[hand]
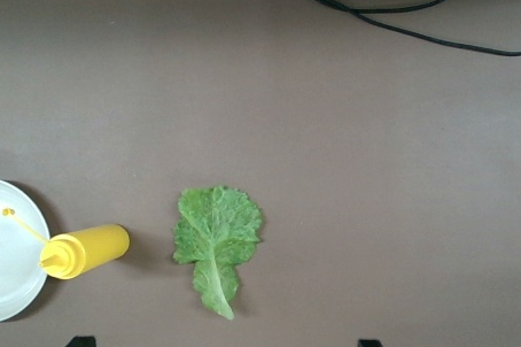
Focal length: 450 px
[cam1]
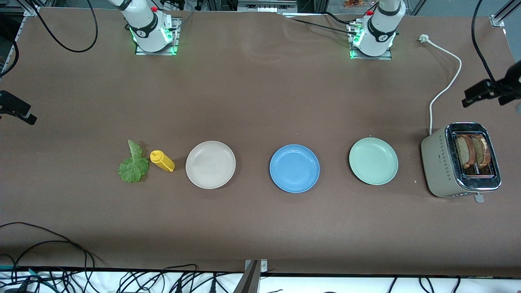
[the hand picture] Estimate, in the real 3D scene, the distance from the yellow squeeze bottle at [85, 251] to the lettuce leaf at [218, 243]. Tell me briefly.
About 16.7 cm, straight-line.
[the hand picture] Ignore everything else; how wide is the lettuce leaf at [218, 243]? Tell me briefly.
Close to 10.3 cm.
